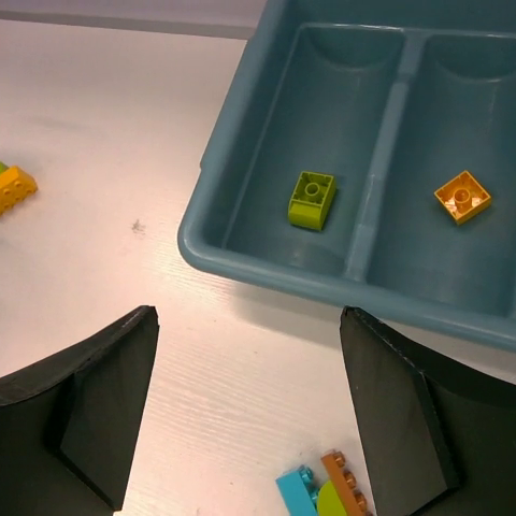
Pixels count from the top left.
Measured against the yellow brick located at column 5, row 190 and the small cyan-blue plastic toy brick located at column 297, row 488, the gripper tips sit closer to the small cyan-blue plastic toy brick.
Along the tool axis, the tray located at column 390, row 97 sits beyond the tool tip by 24.3 cm.
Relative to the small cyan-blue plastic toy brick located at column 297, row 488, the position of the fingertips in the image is higher.
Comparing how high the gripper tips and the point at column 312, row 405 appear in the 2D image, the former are higher.
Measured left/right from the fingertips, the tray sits 11.6 cm to the right.
